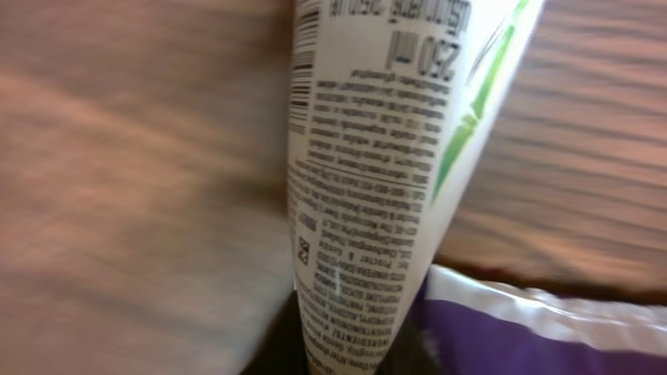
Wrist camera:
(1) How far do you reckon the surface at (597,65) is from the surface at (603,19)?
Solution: I'd say 1.2 cm.
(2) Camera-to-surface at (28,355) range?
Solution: I'd say 13.6 cm.
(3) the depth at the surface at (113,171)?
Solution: I'd estimate 11.4 cm.
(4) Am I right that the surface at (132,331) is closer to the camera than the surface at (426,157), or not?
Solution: no
